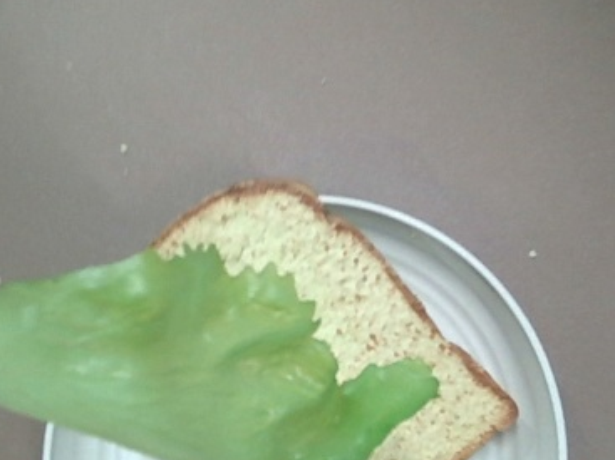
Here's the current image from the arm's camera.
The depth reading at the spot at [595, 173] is 29.2 cm.
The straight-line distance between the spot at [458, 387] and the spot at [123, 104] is 20.4 cm.
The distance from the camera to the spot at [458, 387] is 24.5 cm.
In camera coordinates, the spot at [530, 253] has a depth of 28.4 cm.
